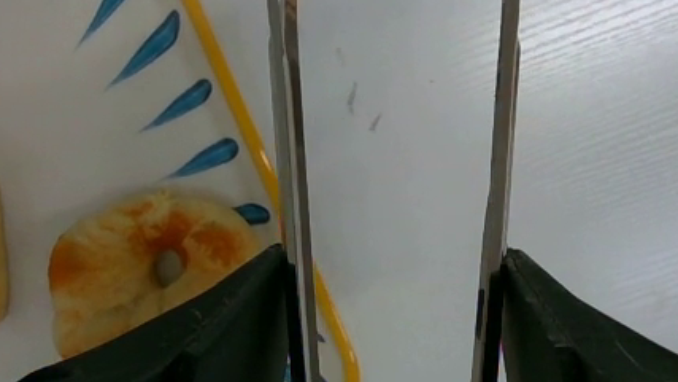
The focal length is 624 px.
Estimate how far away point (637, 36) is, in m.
0.309
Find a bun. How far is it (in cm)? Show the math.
Position in the image: (149, 268)
Edge pixels: (53, 300), (233, 210)
Apparent span = sqrt((233 - 53)^2 + (300 - 210)^2) = 201 px
Physical span ≈ 9.5 cm
Distance from the camera = focal length * physical span / apparent span = 624 * 9.5 / 201 = 29.5 cm
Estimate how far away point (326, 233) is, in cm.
32.6
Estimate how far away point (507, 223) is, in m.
0.327
